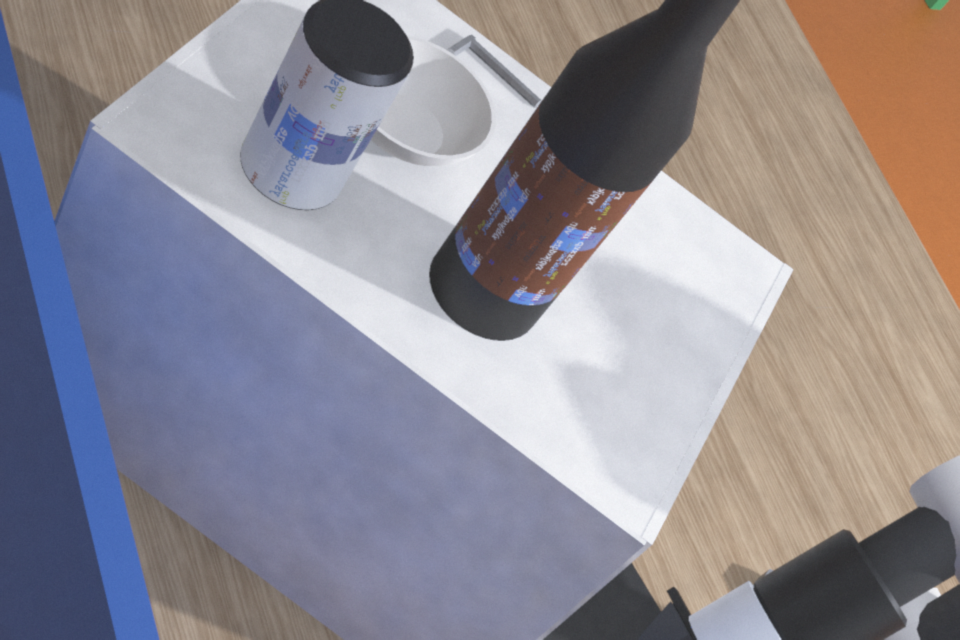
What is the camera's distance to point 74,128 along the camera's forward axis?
123.7cm

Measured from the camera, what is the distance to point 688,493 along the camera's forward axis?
1.305 meters

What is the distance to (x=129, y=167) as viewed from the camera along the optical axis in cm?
87.6

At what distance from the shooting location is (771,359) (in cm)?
144.9

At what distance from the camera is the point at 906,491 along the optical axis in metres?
1.427

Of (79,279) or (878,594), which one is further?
(79,279)

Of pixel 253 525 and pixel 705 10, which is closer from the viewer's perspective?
pixel 705 10

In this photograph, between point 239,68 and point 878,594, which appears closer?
point 878,594

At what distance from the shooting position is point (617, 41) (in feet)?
2.523

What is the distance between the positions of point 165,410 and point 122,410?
41mm

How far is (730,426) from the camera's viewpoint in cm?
137.3

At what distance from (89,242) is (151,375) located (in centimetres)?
10.5

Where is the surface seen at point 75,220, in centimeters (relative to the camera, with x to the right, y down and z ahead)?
(-25.1, -6.2, 92.8)

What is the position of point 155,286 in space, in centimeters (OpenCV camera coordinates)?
(-20.3, -2.1, 93.2)

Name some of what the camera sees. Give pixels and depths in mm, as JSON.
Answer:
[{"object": "can", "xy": [325, 102], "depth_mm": 827}, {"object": "bowl", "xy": [437, 111], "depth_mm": 998}]

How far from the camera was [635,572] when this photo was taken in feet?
4.031

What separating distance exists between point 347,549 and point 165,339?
0.189 meters

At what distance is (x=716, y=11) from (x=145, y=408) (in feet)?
1.618
